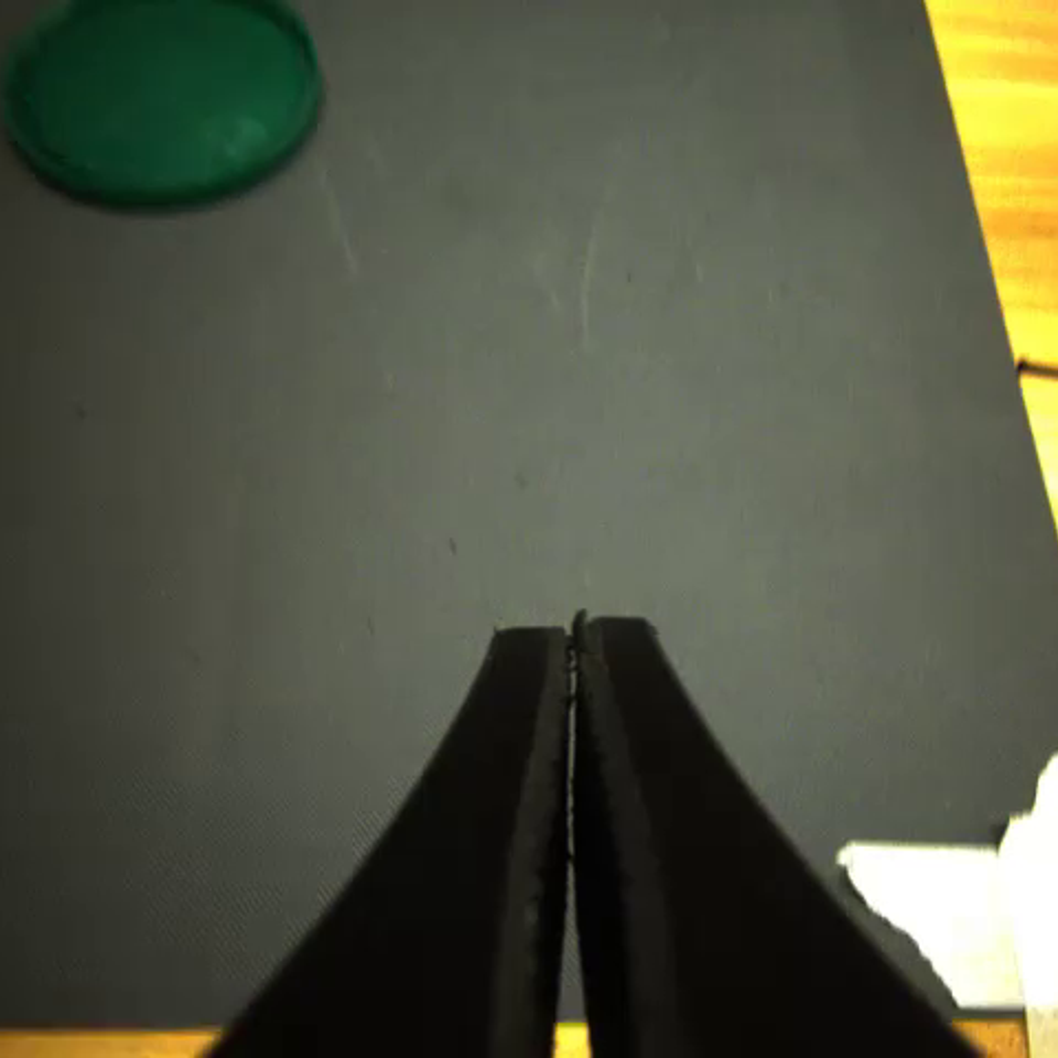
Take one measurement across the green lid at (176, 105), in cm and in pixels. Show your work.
Actual size ≈ 6.8 cm
Edges: (3, 105), (320, 105)
Size in the image = 320 - 3 = 317 px
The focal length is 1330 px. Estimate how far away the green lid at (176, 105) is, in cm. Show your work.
Distance from the camera = focal length * actual size / size in the image = 1330 * 6.8 / 317 = 28.5 cm
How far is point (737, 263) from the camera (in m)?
0.303
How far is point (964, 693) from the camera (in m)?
0.259
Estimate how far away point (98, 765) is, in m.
0.242
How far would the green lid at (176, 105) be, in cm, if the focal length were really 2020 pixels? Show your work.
Distance from the camera = focal length * actual size / size in the image = 2020 * 6.8 / 317 = 43.3 cm
